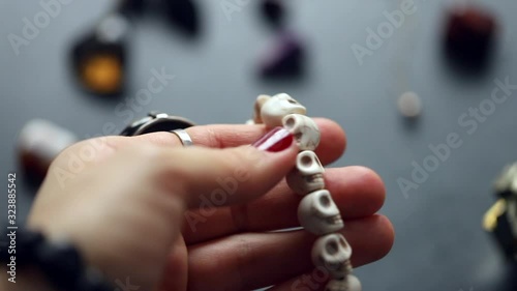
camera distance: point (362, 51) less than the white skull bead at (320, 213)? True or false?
false
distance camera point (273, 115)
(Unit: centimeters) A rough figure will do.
31 centimeters.
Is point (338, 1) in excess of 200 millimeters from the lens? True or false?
true
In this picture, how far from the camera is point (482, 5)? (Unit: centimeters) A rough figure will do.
Looks like 41 centimeters.
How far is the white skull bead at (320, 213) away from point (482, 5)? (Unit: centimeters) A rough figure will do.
Estimated: 16 centimeters.
